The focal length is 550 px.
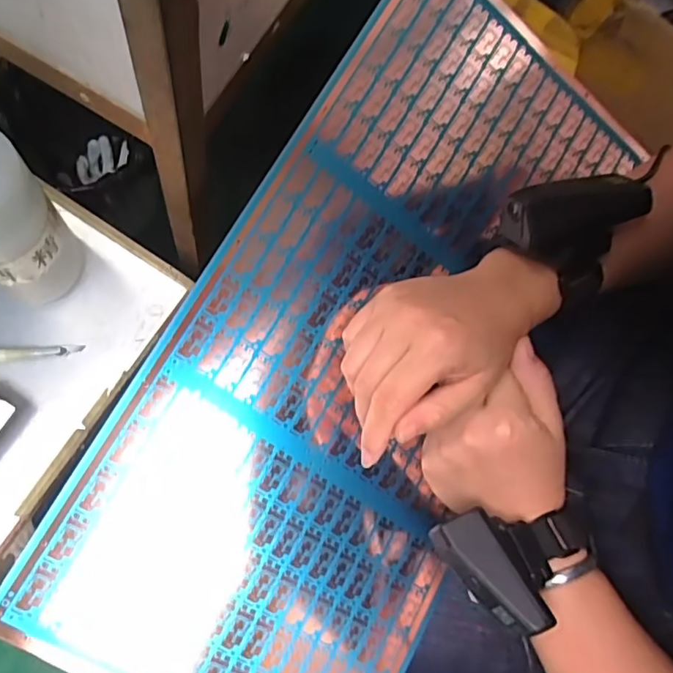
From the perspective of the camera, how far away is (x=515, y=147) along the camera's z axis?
16.35 inches

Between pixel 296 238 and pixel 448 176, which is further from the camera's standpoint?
pixel 448 176

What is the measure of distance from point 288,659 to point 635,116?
0.830m

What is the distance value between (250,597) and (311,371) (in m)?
0.141

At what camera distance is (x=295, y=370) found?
0.339 metres

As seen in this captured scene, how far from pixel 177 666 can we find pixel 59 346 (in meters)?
0.242

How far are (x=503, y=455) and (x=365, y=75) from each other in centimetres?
24.7

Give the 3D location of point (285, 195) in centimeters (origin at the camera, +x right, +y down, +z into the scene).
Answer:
(-3.3, -8.5, 33.9)

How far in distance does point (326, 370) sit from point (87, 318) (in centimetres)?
20.2

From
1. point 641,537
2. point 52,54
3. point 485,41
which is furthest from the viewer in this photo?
point 485,41

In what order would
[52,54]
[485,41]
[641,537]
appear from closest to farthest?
[52,54]
[641,537]
[485,41]

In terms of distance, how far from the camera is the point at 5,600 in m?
0.253

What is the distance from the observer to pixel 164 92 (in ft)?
0.931

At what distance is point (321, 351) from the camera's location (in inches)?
13.67

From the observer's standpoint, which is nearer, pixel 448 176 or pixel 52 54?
pixel 52 54

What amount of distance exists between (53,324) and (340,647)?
1.020 feet

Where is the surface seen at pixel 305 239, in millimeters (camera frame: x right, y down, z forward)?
(-21, -58, 340)

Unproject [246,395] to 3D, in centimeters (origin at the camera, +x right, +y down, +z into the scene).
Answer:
(-5.5, 3.6, 32.2)

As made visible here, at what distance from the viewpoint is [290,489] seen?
333 mm

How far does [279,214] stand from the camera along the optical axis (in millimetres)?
336

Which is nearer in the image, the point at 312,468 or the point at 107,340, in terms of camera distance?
the point at 312,468

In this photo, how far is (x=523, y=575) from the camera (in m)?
0.320

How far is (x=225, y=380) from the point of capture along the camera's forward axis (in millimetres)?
317
